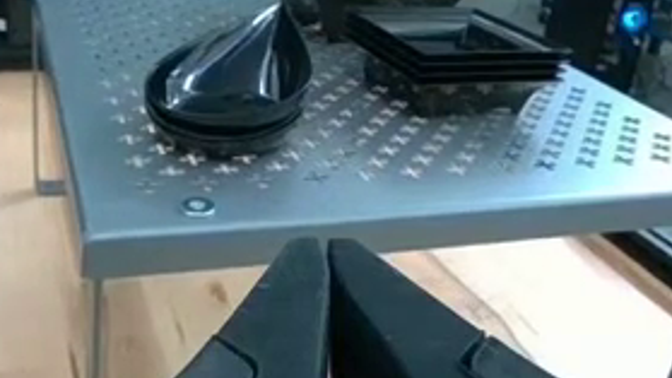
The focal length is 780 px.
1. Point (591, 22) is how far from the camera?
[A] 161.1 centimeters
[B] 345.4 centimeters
B
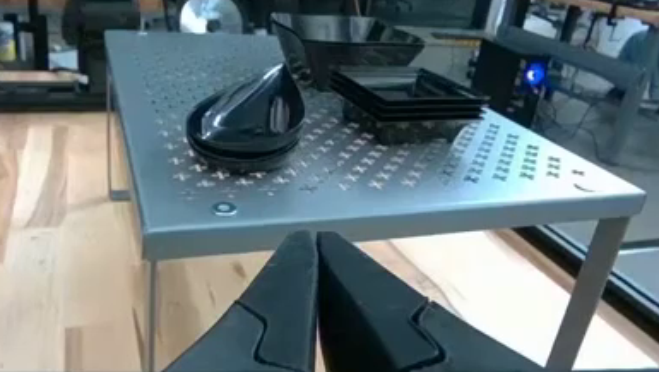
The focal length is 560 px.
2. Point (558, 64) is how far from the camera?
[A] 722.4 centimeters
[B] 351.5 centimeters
B
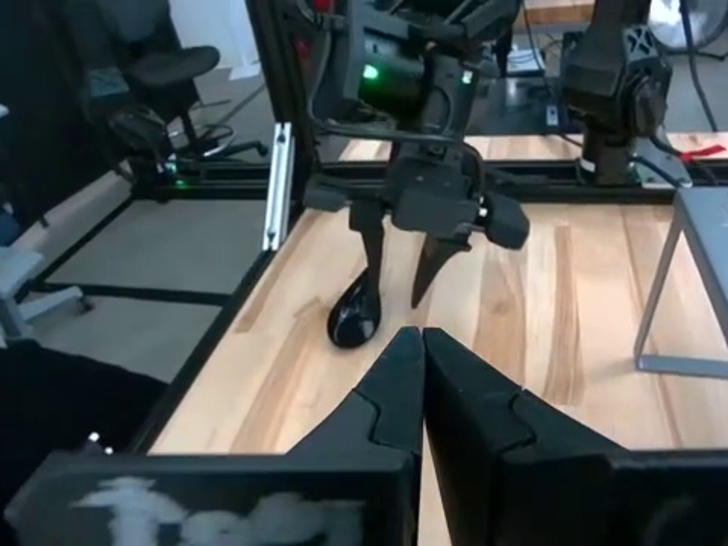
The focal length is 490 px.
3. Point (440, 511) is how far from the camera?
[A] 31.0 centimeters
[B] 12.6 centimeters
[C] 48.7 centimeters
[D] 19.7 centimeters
A
